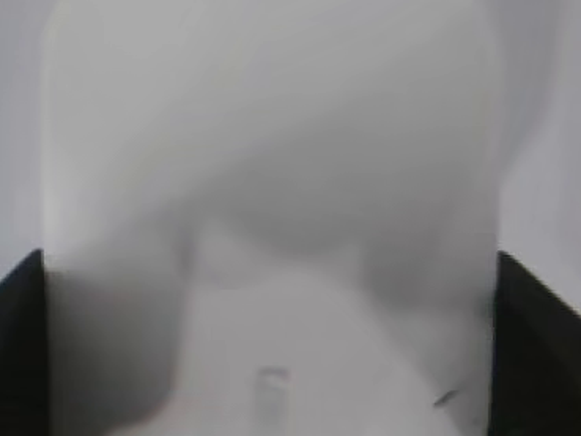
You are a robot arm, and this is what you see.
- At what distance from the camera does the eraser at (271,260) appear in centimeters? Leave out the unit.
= 10.4
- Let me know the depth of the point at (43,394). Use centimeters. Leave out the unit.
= 10.5
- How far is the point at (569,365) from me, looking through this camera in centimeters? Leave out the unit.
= 8.6
